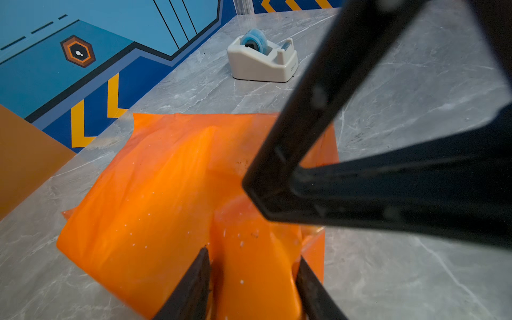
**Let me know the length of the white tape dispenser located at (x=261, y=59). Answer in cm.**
around 12.0cm

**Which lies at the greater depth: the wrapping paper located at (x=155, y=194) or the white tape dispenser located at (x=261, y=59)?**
the white tape dispenser

